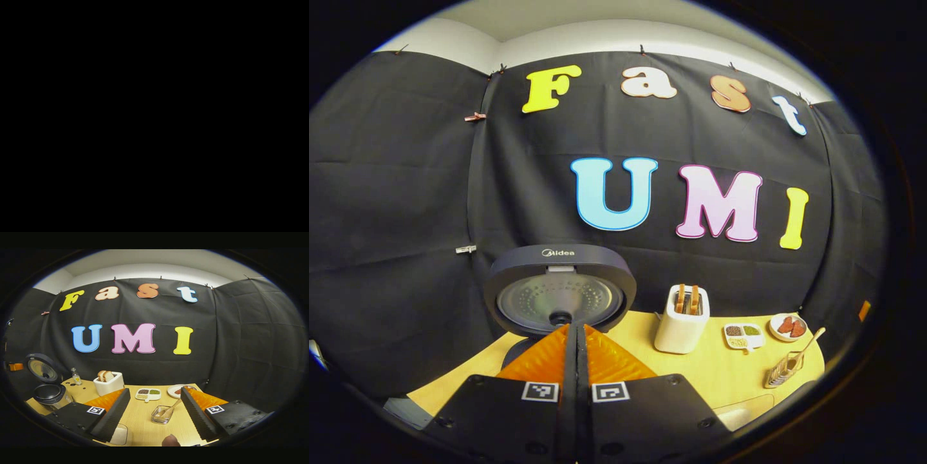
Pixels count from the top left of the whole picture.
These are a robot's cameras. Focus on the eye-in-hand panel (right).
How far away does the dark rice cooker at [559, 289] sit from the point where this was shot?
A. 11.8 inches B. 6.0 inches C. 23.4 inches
A
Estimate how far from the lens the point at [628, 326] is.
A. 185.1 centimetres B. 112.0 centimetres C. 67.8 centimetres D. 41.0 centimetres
C
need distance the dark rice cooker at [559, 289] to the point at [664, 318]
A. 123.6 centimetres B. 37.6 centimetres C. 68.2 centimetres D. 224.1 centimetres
B
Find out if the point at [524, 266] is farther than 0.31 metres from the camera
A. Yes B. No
B
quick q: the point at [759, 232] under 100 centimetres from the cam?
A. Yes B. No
A
